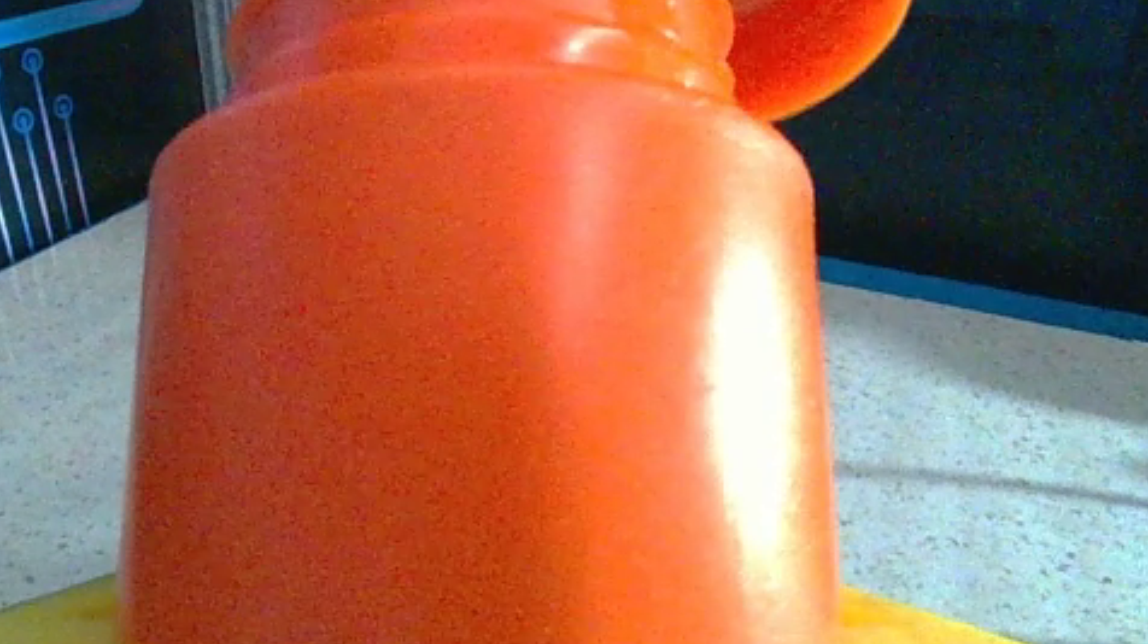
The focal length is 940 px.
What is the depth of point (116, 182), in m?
0.757
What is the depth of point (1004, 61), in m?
0.574
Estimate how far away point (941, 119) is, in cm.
60.2
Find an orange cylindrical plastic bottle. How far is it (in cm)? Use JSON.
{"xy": [478, 565], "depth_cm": 4.9}
